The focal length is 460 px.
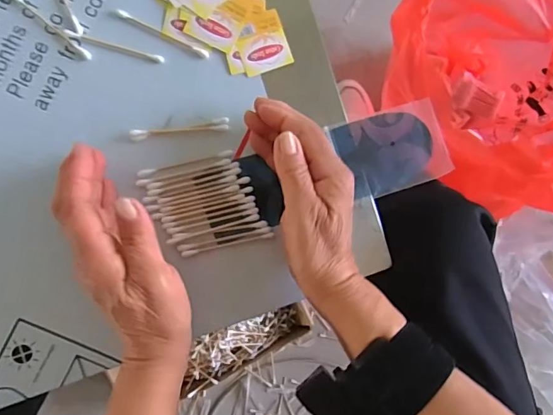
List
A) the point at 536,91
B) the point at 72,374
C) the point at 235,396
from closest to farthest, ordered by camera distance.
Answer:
the point at 72,374 → the point at 536,91 → the point at 235,396

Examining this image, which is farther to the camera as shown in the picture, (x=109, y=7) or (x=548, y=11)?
(x=548, y=11)

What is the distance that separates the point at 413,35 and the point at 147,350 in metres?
0.47

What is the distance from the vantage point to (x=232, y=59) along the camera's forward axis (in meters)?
0.37

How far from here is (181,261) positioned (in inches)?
14.66

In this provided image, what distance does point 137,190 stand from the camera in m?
0.37

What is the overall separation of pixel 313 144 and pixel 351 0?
2.082ft

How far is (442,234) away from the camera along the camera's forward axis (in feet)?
1.19

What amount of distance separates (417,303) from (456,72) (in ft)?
2.01

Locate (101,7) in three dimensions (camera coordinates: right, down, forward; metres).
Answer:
(-0.130, -0.150, 0.373)

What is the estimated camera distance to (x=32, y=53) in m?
0.37

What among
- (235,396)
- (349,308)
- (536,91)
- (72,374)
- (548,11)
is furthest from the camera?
(235,396)

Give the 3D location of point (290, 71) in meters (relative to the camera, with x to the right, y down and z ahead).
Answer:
(0.013, -0.109, 0.378)

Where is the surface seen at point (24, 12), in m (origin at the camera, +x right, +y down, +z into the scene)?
(-0.184, -0.143, 0.371)

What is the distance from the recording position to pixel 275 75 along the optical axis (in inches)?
14.90

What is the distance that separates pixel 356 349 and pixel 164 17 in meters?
0.29

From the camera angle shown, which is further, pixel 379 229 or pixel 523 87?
pixel 523 87

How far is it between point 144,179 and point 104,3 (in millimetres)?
136

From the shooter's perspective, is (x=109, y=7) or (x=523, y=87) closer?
(x=109, y=7)

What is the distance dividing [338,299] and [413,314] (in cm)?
8.2

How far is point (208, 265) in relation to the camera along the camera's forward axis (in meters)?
0.38

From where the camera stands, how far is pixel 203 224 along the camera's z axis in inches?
14.65

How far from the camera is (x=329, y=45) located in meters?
0.85
